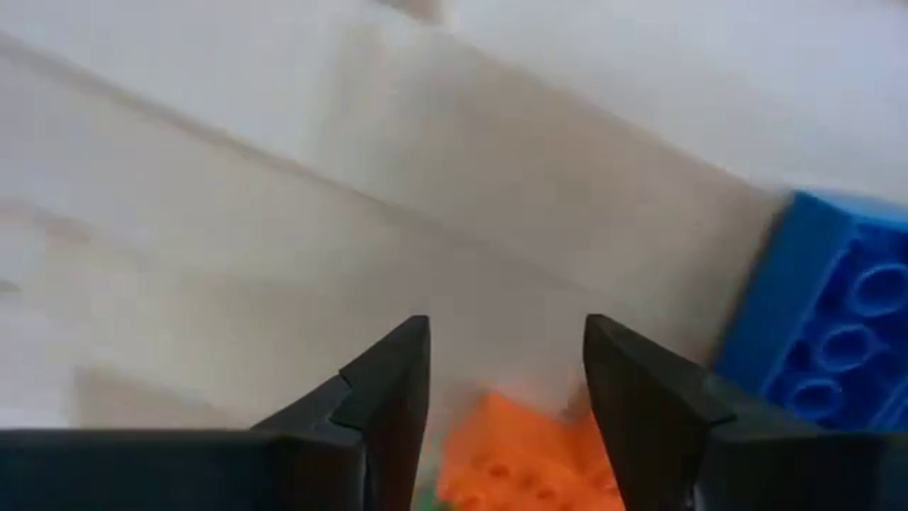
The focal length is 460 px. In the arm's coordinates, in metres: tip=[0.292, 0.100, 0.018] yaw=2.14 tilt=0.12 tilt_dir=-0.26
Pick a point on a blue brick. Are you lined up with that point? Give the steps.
Blue brick: at (815, 352)
Going straight down, the gripper lands at: (502, 294)
Offset right in the picture ≈ 0.074 m
Offset up in the picture ≈ -0.002 m
Picture right, in the arm's axes = (cos(yaw), sin(yaw)) = (cos(2.14), sin(2.14)) = (-0.539, 0.842)
Picture up, in the arm's axes = (-sin(yaw), cos(yaw)) = (-0.842, -0.539)
Move = offset right × picture right + offset up × picture up = 0.074 × (-0.539, 0.842) + (-0.002) × (-0.842, -0.539) = (-0.038, 0.063) m
Goal = tip + move = (0.292, 0.100) + (-0.038, 0.063) = (0.254, 0.163) m
Distance to move = √((-0.038)² + 0.063²) = 0.074 m
Lined up (within 0.02 m)? 0.074 ≥ 0.02, so no
